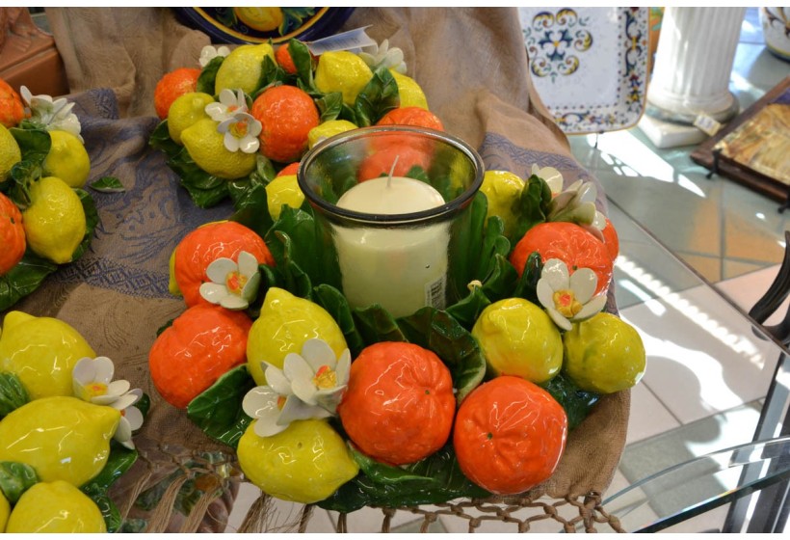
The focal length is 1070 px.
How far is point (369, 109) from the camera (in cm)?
96.6
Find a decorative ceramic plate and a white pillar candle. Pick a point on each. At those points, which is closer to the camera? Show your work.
Decorative ceramic plate: pixel (264, 22), depth ≈ 114.2 cm
White pillar candle: pixel (393, 248), depth ≈ 70.1 cm
Comparison: 70.1 < 114.2
Answer: white pillar candle
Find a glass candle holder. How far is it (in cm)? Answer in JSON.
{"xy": [393, 212], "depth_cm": 71.7}
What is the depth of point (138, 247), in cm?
95.7
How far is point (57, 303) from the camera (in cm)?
90.4
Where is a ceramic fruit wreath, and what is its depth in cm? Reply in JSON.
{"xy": [383, 365], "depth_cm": 67.0}
